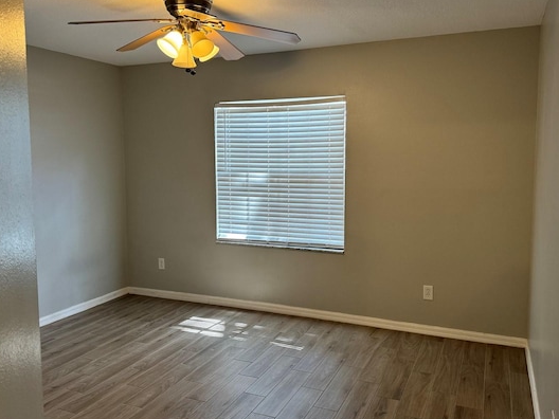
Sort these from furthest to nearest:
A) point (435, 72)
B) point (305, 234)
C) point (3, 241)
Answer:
1. point (305, 234)
2. point (435, 72)
3. point (3, 241)

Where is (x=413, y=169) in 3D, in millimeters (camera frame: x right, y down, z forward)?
(1117, -332, 3845)

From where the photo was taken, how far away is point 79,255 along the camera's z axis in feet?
15.4

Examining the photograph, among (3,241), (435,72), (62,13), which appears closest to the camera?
(3,241)

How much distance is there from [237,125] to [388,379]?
2664 mm

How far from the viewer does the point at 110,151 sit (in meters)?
4.95

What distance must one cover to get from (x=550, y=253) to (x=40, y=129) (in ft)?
13.5

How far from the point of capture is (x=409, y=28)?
3.43 metres

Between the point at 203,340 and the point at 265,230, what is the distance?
1210mm

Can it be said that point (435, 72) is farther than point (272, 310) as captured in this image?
No

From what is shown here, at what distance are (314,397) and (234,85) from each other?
290cm

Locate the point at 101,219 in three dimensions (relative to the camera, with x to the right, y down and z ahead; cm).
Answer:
(-186, 10, 491)

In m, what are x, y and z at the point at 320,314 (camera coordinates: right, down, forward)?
(0.38, 0.98, 4.34)

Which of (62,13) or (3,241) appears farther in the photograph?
(62,13)

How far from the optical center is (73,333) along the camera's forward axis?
13.4ft

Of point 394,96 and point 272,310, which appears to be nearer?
point 394,96

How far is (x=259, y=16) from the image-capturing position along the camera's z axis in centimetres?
313

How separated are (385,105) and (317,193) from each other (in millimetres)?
996

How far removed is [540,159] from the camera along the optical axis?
3012 mm

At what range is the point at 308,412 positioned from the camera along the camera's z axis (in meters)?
2.79

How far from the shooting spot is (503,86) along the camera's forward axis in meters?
3.49

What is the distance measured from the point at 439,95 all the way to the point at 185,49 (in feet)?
6.92

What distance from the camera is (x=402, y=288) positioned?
4.00 metres
